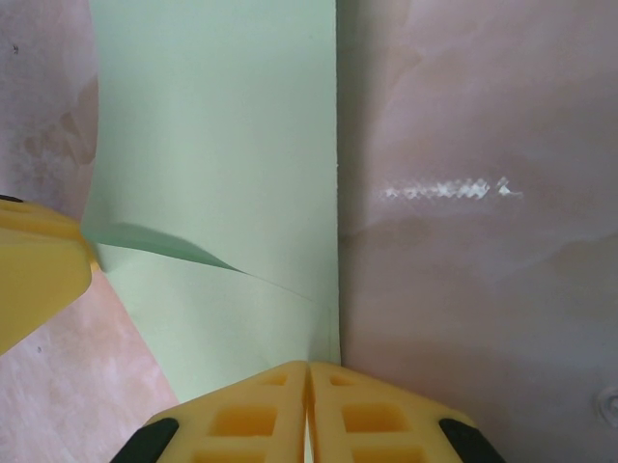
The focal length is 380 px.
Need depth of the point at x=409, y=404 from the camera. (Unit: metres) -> Approximately 0.068 metres
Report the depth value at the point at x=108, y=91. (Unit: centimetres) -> Approximately 12.1 centimetres
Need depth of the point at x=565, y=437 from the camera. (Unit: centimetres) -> Approximately 6.4 centimetres
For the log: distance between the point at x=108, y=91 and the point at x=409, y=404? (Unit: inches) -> Approximately 4.9 inches
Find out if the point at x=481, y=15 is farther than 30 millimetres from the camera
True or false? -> True
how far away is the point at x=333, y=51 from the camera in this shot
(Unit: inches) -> Approximately 3.0 inches
